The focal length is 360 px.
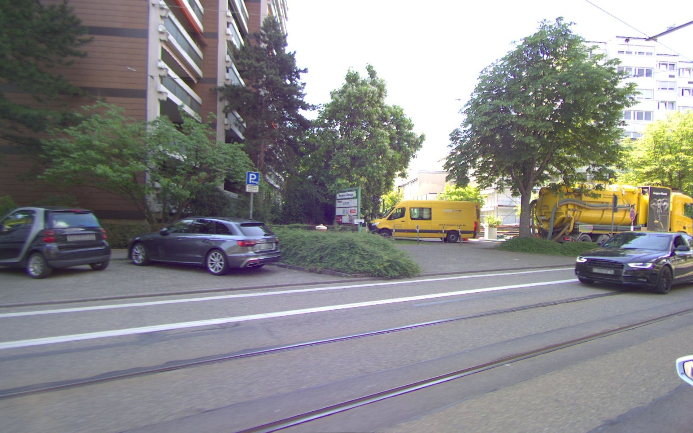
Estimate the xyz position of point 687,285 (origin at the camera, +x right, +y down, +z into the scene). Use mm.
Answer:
(8530, 1622, 8973)

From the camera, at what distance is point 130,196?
50.3 ft

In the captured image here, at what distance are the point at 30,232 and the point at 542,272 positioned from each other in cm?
1349

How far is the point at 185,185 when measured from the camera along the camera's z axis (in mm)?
13914

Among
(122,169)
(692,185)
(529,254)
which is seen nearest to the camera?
(122,169)

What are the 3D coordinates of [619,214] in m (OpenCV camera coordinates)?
(15.57, -0.24, 20.50)

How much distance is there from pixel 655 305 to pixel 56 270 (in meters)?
12.8

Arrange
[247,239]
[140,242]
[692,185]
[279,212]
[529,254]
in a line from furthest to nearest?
[692,185], [279,212], [529,254], [140,242], [247,239]

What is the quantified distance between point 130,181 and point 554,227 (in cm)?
2048

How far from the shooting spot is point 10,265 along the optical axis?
9.02 meters

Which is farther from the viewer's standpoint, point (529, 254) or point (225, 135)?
point (225, 135)

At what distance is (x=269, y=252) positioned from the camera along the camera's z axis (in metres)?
9.38

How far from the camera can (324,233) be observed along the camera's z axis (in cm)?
1105

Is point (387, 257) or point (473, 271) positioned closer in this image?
point (387, 257)

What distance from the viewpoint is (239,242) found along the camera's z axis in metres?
8.72

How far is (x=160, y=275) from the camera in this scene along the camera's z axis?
8.37 m

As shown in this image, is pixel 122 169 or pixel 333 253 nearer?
pixel 333 253

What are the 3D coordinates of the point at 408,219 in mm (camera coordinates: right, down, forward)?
(3751, 36, 22571)

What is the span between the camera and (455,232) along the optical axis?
74.0 feet

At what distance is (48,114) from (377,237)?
12.3 meters

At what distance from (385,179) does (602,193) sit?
13749 millimetres

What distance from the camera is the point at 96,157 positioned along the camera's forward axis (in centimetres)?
1258

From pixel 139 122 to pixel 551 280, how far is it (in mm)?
15270
